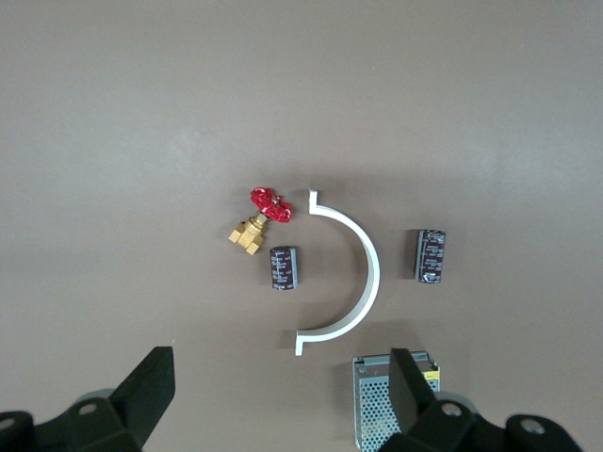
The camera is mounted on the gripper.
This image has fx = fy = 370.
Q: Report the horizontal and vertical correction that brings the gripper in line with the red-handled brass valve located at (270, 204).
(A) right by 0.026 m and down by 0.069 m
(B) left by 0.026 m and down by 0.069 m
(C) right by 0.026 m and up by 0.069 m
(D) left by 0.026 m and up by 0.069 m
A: (D) left by 0.026 m and up by 0.069 m
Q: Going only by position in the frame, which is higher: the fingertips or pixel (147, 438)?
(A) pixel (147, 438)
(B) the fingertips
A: (B) the fingertips
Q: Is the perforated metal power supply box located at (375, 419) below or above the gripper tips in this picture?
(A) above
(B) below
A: (B) below
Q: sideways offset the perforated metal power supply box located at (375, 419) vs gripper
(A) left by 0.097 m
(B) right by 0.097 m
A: (B) right by 0.097 m
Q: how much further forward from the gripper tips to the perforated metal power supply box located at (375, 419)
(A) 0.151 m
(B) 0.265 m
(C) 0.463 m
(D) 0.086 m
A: (B) 0.265 m
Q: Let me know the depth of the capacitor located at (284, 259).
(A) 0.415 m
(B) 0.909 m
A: (A) 0.415 m
